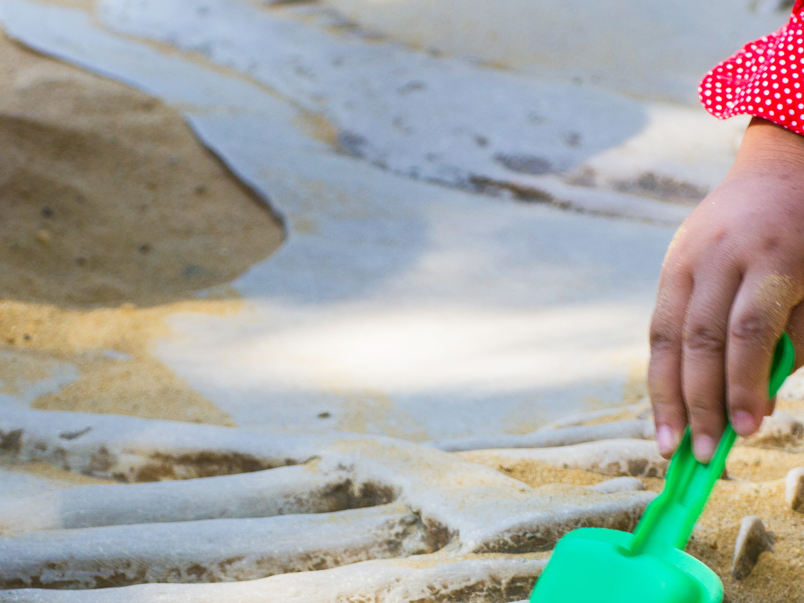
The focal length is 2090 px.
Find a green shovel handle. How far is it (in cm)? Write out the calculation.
Location: (698, 476)
Opposite edges: (634, 554), (793, 343)
Apparent size = √((793 − 634)² + (554 − 343)²) = 264 px
Actual size ≈ 8.2 cm
Depth = focal length × actual size ÷ apparent size = 2090 × 8.2 ÷ 264 = 64.9 cm
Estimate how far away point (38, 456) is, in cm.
93.3
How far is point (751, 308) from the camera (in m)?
0.582
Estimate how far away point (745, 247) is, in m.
0.589
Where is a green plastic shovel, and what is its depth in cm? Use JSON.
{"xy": [624, 601], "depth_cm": 65.5}
